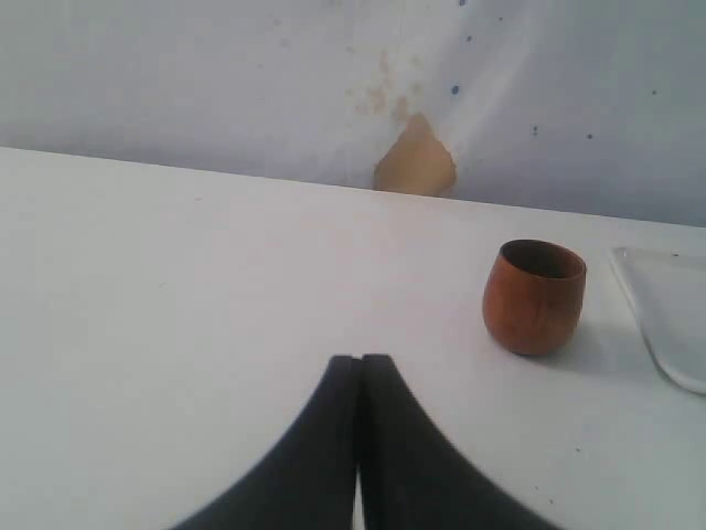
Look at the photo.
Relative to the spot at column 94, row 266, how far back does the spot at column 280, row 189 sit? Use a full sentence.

How much farther the spot at column 280, row 189 is than the spot at column 94, row 266 from the camera: 6.8 in.

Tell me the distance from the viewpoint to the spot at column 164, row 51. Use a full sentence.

From the look of it, the spot at column 164, row 51 is 23.4 in from the camera.

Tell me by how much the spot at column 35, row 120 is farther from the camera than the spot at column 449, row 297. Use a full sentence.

Along the optical axis, the spot at column 35, row 120 is offset behind the spot at column 449, row 297 by 8.7 in.

